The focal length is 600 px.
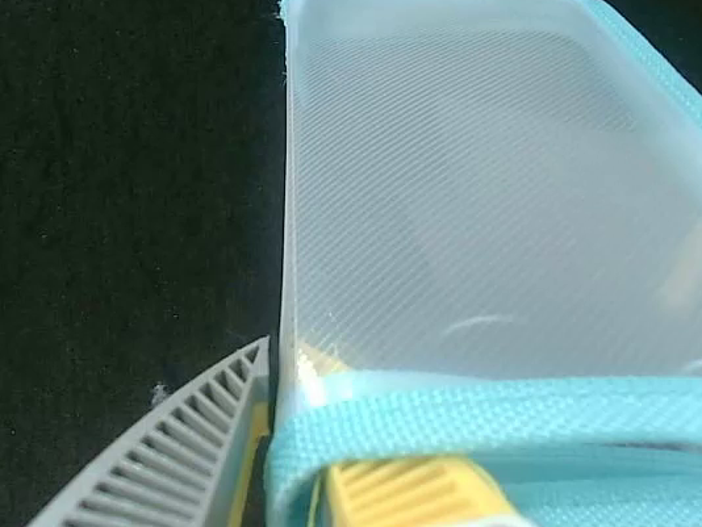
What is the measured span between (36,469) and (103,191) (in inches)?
4.48

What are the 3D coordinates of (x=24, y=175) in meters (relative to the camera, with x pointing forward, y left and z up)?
(0.249, 0.137, 0.037)

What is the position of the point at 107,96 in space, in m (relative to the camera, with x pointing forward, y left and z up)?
(0.254, 0.104, 0.071)

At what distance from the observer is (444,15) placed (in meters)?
0.25

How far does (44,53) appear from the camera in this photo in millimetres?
257

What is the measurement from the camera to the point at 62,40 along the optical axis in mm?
258

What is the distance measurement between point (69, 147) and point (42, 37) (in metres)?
0.05

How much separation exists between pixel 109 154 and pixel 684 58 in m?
0.24

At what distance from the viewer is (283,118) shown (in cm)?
25.4

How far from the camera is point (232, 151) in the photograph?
0.25 metres

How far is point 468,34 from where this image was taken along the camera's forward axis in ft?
0.81

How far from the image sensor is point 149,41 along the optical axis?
258mm

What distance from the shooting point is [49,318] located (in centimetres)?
24.0

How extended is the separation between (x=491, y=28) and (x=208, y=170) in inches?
5.12

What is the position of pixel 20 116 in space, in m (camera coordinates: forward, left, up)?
(0.253, 0.140, 0.062)

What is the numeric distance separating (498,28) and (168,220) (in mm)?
157

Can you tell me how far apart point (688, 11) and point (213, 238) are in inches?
8.82

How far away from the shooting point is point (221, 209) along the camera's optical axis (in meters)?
0.25
